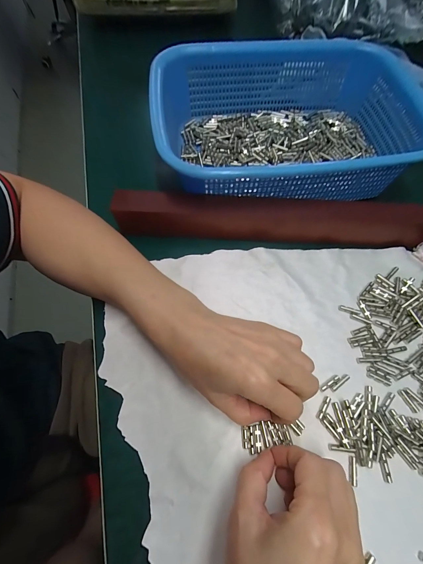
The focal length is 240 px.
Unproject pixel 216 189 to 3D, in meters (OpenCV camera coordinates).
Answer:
(0.006, -0.088, 0.246)

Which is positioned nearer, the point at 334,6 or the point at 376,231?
the point at 376,231

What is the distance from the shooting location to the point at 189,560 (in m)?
0.147

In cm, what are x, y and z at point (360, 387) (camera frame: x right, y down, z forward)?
(13.2, 9.4, 19.5)

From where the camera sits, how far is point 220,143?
1.050 feet

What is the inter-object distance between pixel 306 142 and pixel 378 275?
19.3cm

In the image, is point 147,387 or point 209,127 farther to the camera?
point 209,127

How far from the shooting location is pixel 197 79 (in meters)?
0.327

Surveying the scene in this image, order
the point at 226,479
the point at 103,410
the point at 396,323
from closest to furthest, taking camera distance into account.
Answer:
the point at 226,479 → the point at 103,410 → the point at 396,323

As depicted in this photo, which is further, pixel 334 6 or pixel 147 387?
pixel 334 6

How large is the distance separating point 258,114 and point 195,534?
0.469 meters

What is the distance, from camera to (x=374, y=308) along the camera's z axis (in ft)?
0.745

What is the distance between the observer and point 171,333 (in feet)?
0.564

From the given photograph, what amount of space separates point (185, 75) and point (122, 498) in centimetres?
43.3

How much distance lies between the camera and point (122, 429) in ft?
0.614

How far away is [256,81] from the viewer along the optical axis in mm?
335

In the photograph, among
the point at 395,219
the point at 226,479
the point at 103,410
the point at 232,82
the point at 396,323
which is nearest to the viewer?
the point at 226,479

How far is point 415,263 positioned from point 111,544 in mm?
368

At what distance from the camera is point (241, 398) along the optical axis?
6.80 inches

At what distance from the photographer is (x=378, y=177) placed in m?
0.254

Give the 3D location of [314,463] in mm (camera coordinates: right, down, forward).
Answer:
(66, 117, 138)

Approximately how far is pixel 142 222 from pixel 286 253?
15.4cm

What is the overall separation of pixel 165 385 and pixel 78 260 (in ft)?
0.409
